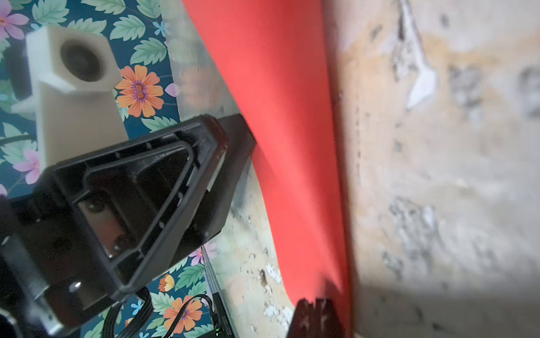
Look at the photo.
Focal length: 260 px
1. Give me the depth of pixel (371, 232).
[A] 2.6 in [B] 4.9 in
[A] 2.6 in
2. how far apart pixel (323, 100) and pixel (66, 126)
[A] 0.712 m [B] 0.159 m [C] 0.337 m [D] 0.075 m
[B] 0.159 m
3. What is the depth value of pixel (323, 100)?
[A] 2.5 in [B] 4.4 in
[A] 2.5 in
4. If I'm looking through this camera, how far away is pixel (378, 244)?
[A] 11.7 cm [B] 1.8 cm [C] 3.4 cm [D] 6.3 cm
[D] 6.3 cm
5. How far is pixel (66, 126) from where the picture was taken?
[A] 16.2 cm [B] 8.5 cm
[A] 16.2 cm
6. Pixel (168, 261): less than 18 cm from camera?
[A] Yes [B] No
[A] Yes
